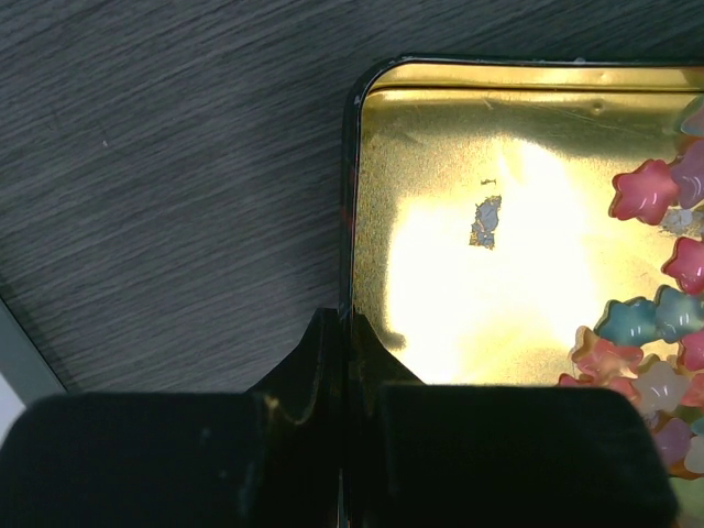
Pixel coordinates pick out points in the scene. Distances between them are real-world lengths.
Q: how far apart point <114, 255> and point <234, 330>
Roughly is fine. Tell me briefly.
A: It comes to 0.05 m.
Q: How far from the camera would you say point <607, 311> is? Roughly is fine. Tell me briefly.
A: 0.16 m or so.
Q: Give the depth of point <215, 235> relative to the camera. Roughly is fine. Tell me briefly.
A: Estimated at 0.16 m.
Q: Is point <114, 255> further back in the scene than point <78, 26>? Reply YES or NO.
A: YES
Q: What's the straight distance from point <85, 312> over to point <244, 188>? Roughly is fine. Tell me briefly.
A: Just about 0.08 m.
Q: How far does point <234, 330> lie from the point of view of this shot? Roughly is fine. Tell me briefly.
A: It's roughly 0.17 m from the lens.
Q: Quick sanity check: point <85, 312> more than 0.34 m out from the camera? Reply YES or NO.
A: NO
